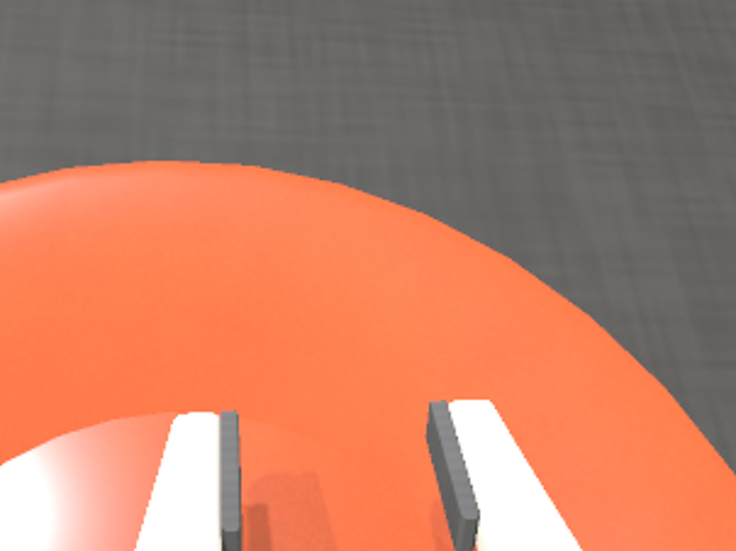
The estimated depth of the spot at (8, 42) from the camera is 164 mm.
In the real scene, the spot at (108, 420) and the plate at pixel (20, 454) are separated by 14 mm, point to point.
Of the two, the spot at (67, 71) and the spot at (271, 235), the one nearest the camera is the spot at (271, 235).
